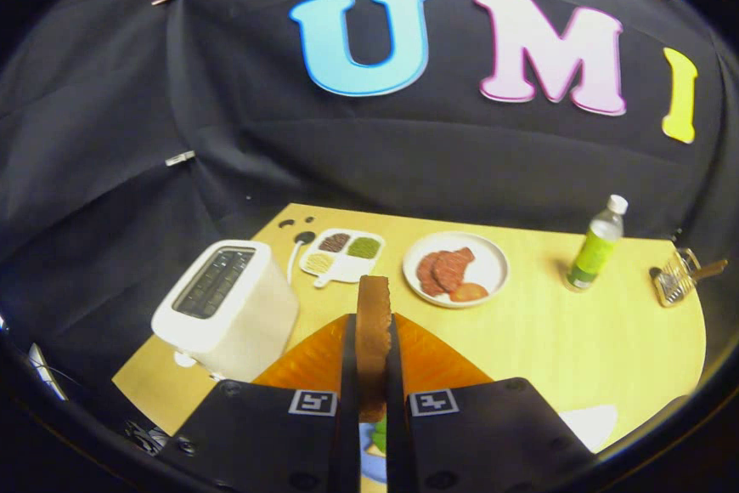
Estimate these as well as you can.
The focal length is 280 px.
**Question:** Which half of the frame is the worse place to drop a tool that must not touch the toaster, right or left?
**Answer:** left

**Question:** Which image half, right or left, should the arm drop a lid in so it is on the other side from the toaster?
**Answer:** right

